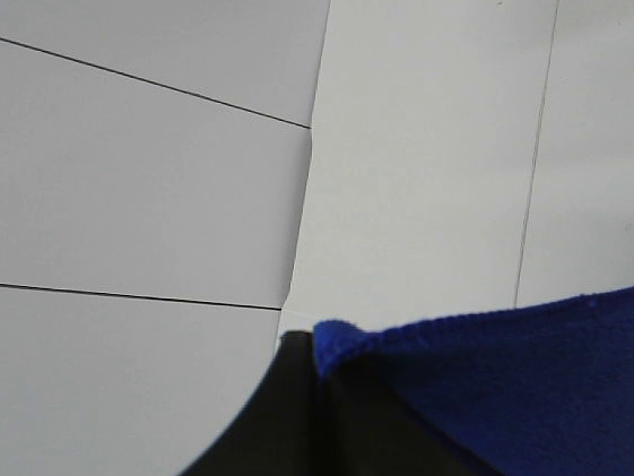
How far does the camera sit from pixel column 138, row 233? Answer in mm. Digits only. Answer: 1019
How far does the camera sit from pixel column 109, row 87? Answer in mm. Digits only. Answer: 982
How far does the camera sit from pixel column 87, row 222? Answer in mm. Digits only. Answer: 973
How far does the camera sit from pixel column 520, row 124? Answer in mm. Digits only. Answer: 726
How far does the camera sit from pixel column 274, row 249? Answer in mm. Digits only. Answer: 1166
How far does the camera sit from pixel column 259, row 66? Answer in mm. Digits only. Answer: 1132
